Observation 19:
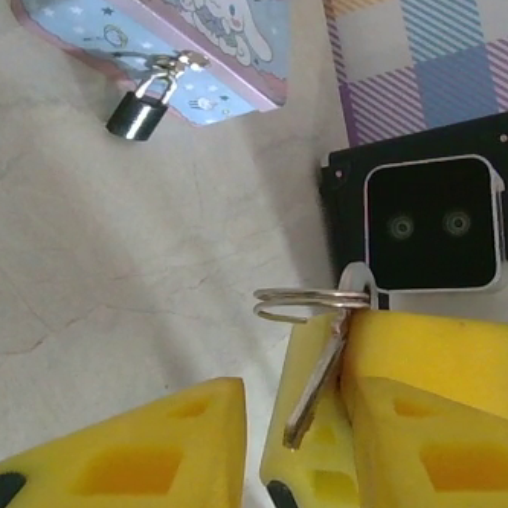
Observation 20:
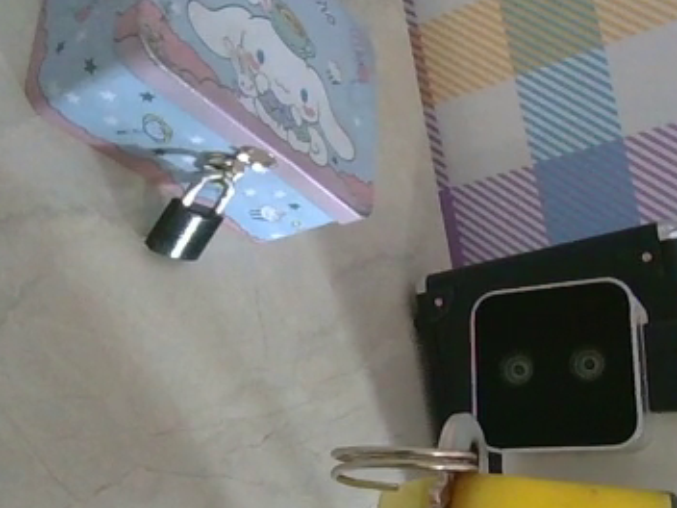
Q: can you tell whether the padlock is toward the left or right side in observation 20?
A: left
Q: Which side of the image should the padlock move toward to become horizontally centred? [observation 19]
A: right
